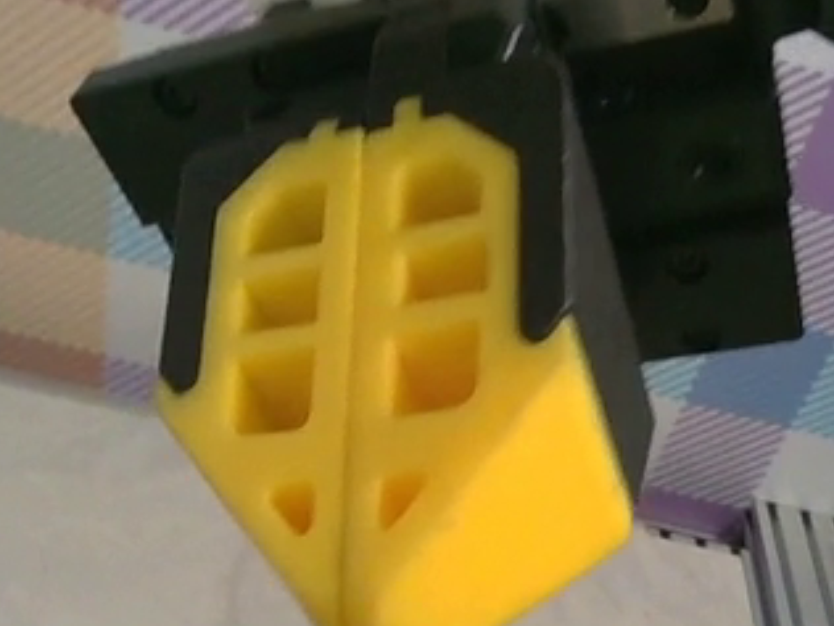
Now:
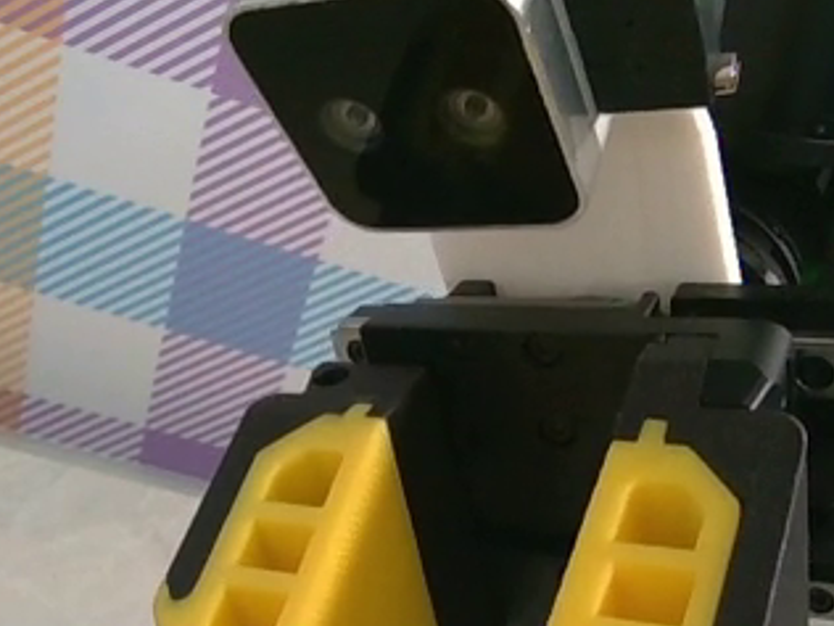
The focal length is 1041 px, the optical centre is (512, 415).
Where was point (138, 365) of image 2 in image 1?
hidden
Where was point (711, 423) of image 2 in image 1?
moved
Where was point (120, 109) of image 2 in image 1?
hidden
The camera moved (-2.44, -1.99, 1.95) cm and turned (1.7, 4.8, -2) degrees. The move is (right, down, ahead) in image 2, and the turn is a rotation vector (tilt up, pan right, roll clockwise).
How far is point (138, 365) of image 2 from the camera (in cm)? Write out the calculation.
In image 1: hidden, so can't triangulate
Depth by eye ≈ 73.3 cm
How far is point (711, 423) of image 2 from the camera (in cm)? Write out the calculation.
In image 1: it moved, so can't triangulate
Depth by eye ≈ 13.9 cm
